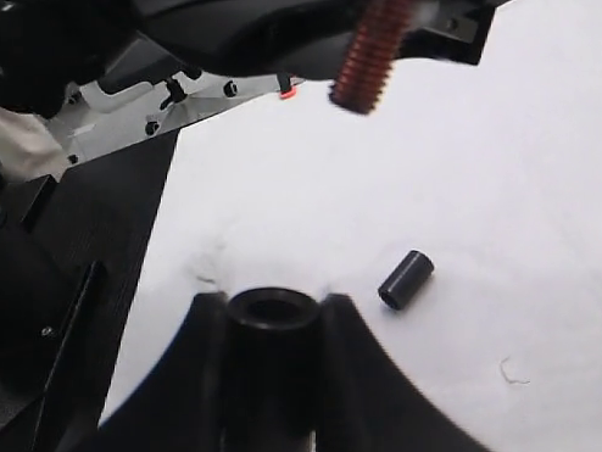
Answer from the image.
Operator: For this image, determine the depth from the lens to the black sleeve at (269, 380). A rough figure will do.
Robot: About 0.11 m
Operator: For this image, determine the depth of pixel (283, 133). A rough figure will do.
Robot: About 0.57 m
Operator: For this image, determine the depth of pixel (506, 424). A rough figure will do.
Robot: About 0.29 m
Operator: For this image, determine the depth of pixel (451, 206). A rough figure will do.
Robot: About 0.41 m
